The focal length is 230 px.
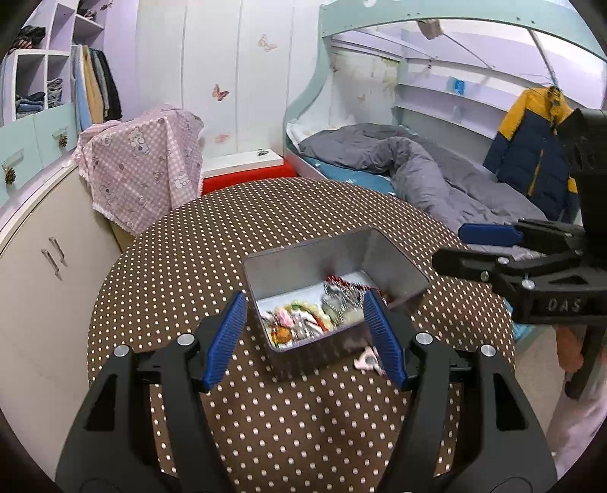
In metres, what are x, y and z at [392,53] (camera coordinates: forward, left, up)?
(1.567, -0.807, 1.666)

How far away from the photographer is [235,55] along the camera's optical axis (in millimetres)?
1224

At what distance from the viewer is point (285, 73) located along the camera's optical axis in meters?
1.444

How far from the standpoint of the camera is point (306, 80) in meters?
1.536

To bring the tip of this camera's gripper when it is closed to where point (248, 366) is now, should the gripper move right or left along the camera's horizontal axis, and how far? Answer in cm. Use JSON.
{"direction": "left", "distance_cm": 4.9}

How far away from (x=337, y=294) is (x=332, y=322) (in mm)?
32

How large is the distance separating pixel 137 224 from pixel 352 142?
53.40 inches

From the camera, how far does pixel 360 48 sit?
1.474 metres

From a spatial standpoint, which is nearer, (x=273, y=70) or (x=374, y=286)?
(x=374, y=286)

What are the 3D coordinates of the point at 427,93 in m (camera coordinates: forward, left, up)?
(1.545, -1.063, 1.219)

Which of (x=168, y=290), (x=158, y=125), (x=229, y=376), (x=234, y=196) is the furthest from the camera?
(x=158, y=125)

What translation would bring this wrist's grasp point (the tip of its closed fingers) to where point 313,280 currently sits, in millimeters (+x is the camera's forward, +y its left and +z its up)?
(120, -10, -15)

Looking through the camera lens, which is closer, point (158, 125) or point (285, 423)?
point (285, 423)

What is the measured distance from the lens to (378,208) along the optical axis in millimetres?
413

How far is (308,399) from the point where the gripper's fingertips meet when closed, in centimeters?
10.3

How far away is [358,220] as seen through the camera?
1.227 feet

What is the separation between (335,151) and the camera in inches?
54.88

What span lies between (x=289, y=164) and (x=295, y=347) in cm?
156.3

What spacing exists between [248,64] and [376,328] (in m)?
1.790

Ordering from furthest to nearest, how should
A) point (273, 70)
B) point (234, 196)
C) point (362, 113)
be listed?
1. point (362, 113)
2. point (273, 70)
3. point (234, 196)

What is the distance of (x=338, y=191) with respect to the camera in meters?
0.451

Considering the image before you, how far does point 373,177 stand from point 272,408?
1260 millimetres

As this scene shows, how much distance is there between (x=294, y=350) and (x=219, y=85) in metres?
1.726

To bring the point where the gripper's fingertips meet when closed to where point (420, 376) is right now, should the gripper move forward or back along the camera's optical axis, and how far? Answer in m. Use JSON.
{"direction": "back", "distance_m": 0.075}

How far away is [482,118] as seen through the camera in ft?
3.844

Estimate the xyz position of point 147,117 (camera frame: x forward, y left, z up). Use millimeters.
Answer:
(862, 783, 582)
